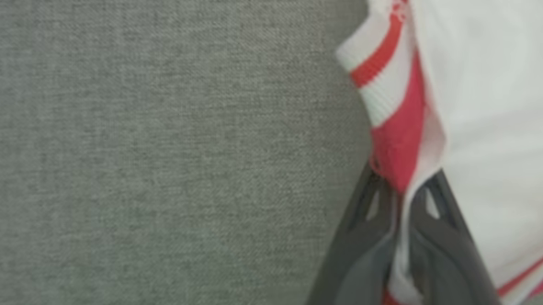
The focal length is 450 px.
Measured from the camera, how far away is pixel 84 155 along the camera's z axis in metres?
0.139

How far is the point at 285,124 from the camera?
0.443 feet

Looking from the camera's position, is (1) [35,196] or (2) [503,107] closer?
(2) [503,107]

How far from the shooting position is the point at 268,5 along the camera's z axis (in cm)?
13.9

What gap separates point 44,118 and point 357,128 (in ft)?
0.288

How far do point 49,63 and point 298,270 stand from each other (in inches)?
3.62

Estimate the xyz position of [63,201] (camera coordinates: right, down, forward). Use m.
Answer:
(-0.055, 0.013, 0.139)

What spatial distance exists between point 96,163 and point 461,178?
0.332 feet

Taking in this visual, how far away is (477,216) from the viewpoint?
0.115 meters

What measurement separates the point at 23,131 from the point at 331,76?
0.284ft

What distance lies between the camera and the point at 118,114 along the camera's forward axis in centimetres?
14.0

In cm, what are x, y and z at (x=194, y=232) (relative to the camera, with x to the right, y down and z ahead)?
(-2.1, 2.2, 13.5)

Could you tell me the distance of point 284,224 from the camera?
133mm

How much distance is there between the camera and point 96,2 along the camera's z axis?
5.67 inches

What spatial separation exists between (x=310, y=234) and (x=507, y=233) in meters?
0.056

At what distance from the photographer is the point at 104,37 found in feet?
0.468

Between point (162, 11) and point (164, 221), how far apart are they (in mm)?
61

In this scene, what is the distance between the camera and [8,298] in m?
0.138

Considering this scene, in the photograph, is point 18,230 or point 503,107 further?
point 18,230

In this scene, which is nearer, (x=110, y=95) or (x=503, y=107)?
(x=503, y=107)

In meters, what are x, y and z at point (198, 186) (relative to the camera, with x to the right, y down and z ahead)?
(-0.020, 0.009, 0.136)
